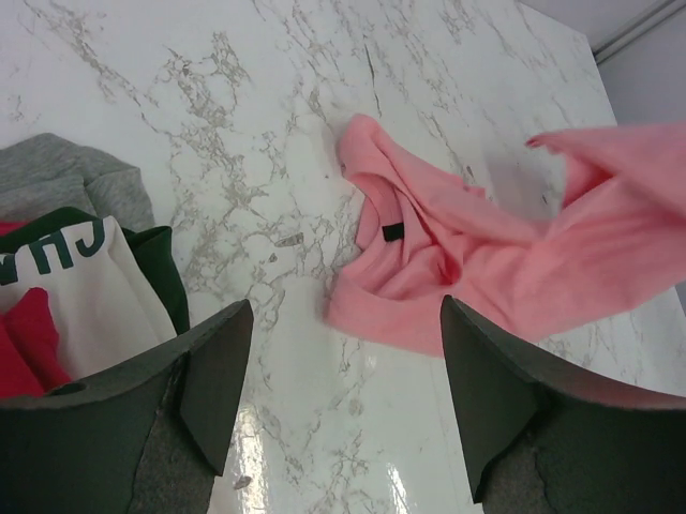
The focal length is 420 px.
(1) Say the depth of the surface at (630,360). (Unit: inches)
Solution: Around 20.4 in.
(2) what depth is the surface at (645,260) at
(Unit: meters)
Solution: Around 0.358 m.
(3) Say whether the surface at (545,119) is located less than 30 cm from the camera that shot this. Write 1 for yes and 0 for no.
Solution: 0
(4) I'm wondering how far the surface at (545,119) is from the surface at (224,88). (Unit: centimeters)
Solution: Around 45.1 cm.
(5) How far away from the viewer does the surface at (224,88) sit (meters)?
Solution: Around 0.334 m.
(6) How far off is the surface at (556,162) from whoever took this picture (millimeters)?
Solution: Around 563 mm.
